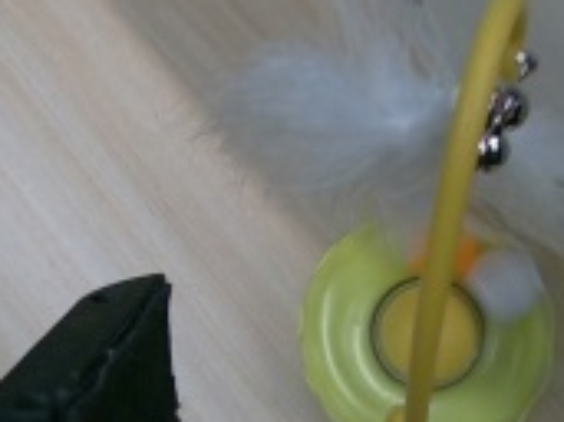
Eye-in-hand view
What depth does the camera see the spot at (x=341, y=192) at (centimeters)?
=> roughly 29.2 cm
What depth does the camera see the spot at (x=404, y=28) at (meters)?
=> roughly 0.288 m
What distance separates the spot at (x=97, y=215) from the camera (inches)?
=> roughly 12.0 in
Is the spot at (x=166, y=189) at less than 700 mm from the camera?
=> yes
